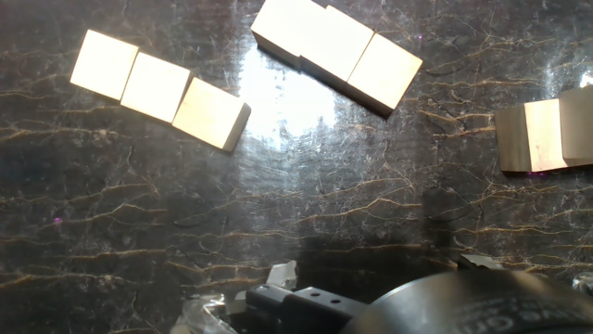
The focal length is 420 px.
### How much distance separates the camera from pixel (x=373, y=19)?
42.1cm

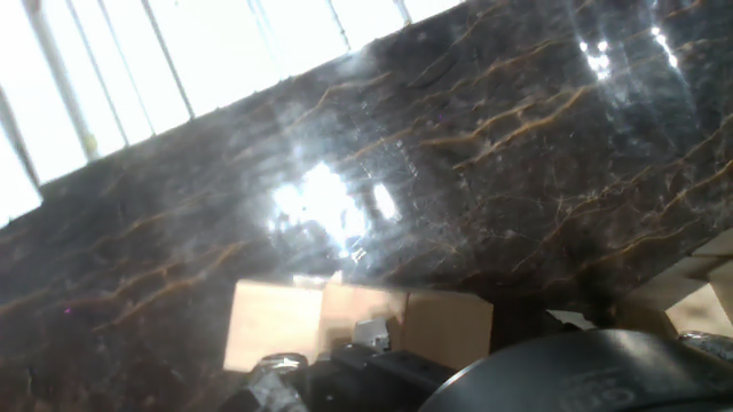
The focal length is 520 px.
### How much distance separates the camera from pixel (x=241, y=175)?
34.7cm

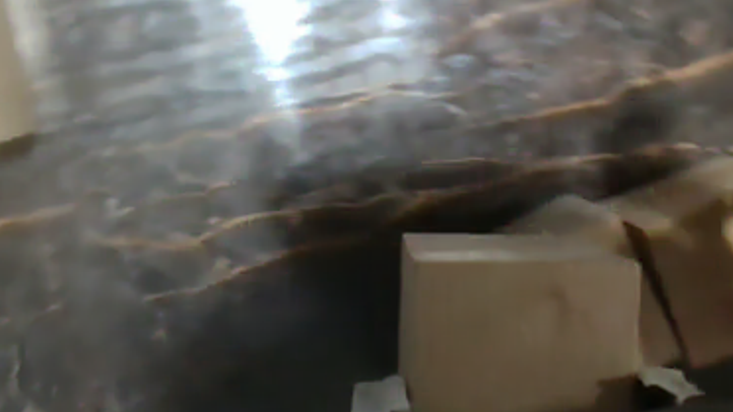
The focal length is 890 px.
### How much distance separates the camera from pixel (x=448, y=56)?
30.5cm

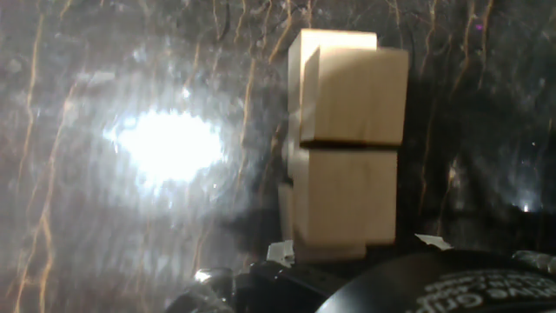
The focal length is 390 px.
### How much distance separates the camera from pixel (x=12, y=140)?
26.9cm

